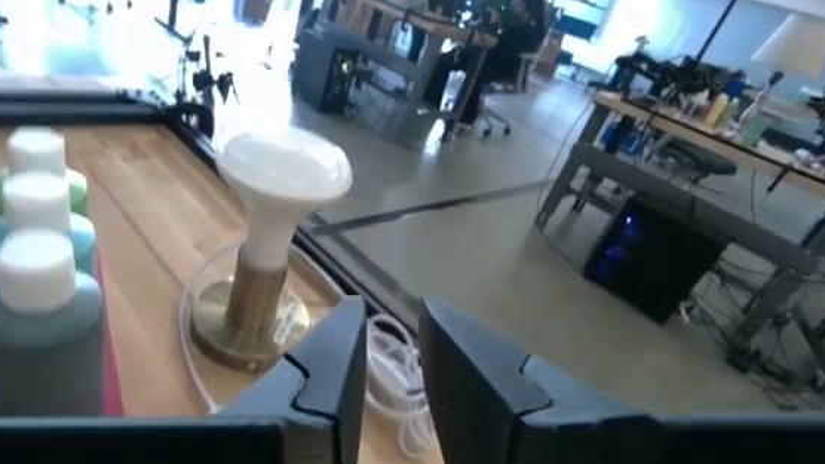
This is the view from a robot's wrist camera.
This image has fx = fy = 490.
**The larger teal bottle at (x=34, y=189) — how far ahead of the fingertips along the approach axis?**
4.7 in.

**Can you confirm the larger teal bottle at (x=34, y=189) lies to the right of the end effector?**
No.

